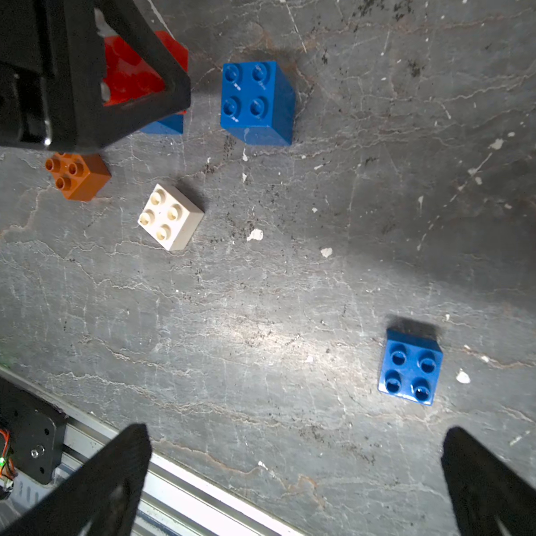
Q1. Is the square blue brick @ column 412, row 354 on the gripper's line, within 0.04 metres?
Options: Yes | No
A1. No

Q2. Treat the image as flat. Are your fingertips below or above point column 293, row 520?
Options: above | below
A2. above

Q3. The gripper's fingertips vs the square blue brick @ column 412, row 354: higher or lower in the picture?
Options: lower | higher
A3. lower

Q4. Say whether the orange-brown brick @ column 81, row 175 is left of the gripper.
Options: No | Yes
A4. Yes

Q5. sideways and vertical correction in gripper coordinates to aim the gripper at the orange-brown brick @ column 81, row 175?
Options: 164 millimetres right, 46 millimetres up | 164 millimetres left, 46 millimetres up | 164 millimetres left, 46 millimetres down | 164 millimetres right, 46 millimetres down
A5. 164 millimetres left, 46 millimetres up

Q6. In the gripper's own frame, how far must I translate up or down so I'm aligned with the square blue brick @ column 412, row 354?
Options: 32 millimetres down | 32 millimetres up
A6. 32 millimetres down

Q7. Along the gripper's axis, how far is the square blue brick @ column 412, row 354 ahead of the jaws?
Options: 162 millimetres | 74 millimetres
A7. 74 millimetres

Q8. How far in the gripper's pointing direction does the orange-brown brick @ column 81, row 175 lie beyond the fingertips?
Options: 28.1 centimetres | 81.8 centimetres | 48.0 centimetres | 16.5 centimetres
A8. 16.5 centimetres

